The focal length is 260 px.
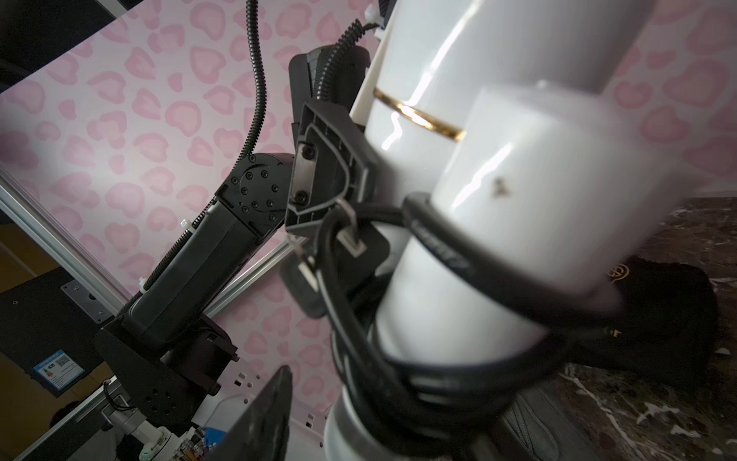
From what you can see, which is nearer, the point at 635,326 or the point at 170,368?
the point at 170,368

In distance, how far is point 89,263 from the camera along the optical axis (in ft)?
1.732

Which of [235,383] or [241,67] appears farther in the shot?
[241,67]

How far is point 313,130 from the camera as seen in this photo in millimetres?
123

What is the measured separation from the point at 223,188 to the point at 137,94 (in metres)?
0.519

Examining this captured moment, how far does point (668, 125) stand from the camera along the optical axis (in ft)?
1.601

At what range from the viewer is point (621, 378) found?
1.155 feet

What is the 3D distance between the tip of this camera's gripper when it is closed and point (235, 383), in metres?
0.290

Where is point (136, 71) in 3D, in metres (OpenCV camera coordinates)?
(-0.477, -0.310, 0.536)

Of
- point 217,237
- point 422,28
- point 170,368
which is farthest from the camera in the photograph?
point 170,368

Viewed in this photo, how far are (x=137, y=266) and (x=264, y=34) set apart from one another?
0.555m

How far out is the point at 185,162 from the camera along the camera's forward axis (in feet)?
1.865

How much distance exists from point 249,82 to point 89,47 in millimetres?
302

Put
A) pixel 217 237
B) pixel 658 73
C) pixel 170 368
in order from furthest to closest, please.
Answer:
pixel 658 73, pixel 170 368, pixel 217 237

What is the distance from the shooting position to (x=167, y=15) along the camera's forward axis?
1.768ft

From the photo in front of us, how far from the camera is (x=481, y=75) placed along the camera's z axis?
54mm

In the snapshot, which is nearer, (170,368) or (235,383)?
(170,368)

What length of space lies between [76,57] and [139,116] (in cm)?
14.3

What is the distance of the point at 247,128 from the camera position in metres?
0.588

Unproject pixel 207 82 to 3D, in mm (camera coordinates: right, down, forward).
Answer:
(-348, -304, 564)

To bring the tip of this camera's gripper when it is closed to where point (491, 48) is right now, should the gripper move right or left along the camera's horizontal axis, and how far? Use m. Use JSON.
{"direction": "right", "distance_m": 0.025}

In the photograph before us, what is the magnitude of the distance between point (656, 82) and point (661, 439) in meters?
0.539

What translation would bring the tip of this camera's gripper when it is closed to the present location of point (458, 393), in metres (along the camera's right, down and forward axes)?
(0.022, -0.014, -0.033)

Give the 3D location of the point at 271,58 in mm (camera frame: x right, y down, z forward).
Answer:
(-215, -364, 584)

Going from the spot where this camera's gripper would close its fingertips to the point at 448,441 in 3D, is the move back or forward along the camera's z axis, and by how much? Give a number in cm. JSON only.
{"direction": "back", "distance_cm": 2.9}

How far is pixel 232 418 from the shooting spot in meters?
0.299

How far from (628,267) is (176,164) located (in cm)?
83.8
